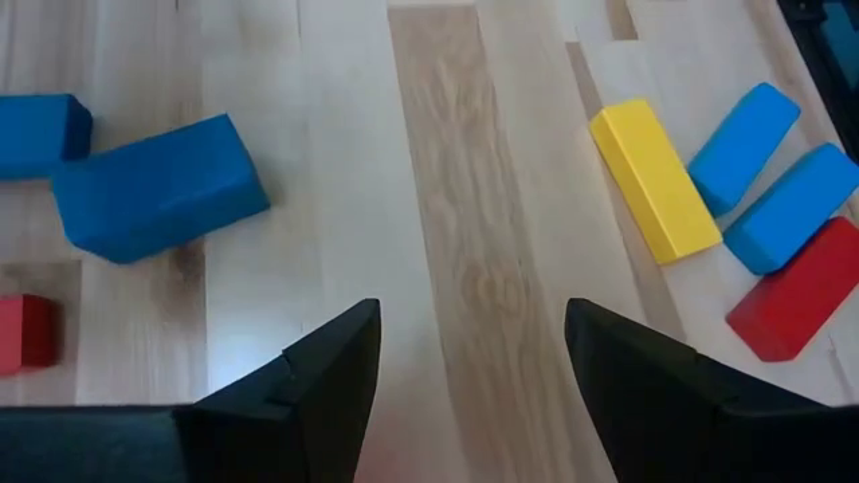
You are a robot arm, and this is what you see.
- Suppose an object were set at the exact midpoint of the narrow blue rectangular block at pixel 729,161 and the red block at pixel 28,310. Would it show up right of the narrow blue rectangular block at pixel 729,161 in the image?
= no
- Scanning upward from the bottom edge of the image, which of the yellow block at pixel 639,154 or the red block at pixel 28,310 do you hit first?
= the red block
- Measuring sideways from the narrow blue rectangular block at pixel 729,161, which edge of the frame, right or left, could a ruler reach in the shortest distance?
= right
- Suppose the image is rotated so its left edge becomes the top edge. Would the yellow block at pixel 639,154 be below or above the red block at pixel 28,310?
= below
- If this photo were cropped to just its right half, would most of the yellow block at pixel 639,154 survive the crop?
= yes
